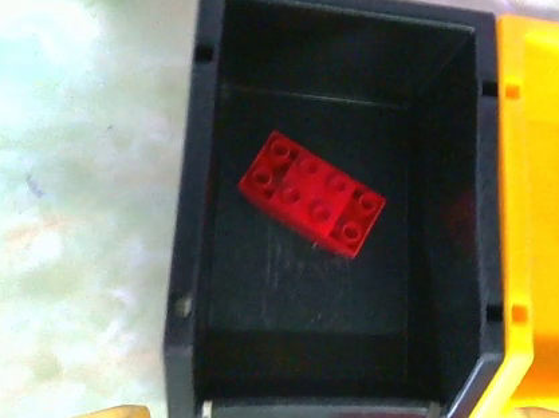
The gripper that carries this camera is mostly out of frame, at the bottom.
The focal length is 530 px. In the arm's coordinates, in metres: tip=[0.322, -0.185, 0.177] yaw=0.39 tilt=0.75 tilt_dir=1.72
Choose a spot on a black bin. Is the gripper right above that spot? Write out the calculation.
Black bin: at (296, 342)
Spot straight below the gripper: (255, 367)
Error right in the picture ~ 0.019 m
Error up in the picture ~ 0.012 m
Picture right, in the arm's axes = (cos(yaw), sin(yaw)) = (cos(0.39), sin(0.39)) = (0.925, 0.380)
Picture up, in the arm's axes = (-sin(yaw), cos(yaw)) = (-0.380, 0.925)
Move = error right * picture right + error up * picture up = 0.019 * (0.925, 0.380) + 0.012 * (-0.380, 0.925) = (0.013, 0.018) m
Goal = tip + move = (0.322, -0.185) + (0.013, 0.018) = (0.335, -0.167) m
Length of the move = sqrt(0.013**2 + 0.018**2) = 0.022 m
Lined up (within 0.02 m)? 0.022 >= 0.02, so no
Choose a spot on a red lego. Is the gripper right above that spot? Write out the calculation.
Red lego: at (292, 185)
Spot straight below the gripper: (255, 367)
Error right in the picture ~ 0.013 m
Error up in the picture ~ 0.083 m
Picture right, in the arm's axes = (cos(yaw), sin(yaw)) = (cos(0.39), sin(0.39)) = (0.925, 0.380)
Picture up, in the arm's axes = (-sin(yaw), cos(yaw)) = (-0.380, 0.925)
Move = error right * picture right + error up * picture up = 0.013 * (0.925, 0.380) + 0.083 * (-0.380, 0.925) = (-0.020, 0.082) m
Goal = tip + move = (0.322, -0.185) + (-0.020, 0.082) = (0.302, -0.103) m
Length of the move = sqrt((-0.020)**2 + 0.082**2) = 0.084 m
Lined up (within 0.02 m)? 0.084 >= 0.02, so no
